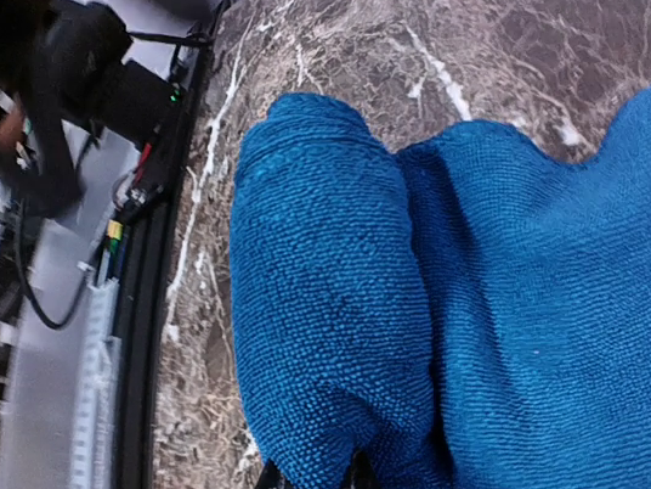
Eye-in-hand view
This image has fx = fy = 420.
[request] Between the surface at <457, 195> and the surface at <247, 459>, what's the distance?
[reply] 12.3cm.
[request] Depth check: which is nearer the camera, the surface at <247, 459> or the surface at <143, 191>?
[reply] The surface at <247, 459>.
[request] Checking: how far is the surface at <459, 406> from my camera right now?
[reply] 8.5cm.
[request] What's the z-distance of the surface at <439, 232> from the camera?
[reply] 10.6cm.
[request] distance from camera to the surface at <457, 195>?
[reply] 10.7cm.
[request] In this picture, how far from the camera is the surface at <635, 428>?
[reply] 6.2cm.
